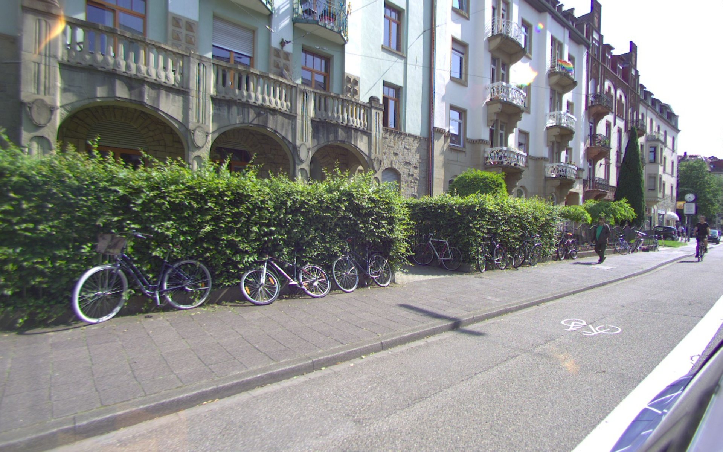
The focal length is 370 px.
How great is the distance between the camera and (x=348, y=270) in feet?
25.1

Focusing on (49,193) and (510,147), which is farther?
(510,147)

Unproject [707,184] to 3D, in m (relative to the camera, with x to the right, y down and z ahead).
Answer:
(62.28, -6.35, 66.29)

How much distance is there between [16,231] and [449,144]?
1803 centimetres

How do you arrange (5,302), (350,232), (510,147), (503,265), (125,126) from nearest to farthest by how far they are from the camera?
(5,302) < (350,232) < (125,126) < (503,265) < (510,147)

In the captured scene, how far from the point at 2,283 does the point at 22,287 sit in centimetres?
39

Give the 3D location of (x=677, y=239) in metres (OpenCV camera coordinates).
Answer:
(28.37, 1.49, 33.07)

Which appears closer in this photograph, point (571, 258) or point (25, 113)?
point (25, 113)

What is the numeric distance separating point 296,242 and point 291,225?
36cm

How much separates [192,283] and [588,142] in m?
35.0

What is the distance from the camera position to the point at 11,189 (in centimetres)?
440

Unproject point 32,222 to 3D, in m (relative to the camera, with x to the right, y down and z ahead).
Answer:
(-3.94, 0.00, 4.54)

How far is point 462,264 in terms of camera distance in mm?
10572

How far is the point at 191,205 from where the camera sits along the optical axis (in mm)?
5651

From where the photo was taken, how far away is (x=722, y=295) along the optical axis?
322 inches

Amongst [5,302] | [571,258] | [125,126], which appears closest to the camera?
[5,302]

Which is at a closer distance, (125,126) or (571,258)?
(125,126)

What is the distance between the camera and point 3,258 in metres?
4.44

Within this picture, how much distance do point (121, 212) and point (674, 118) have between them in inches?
2668

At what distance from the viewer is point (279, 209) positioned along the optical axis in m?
6.61

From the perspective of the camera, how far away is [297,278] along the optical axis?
262 inches

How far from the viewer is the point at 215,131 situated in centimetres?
985

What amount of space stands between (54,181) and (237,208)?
2330 mm
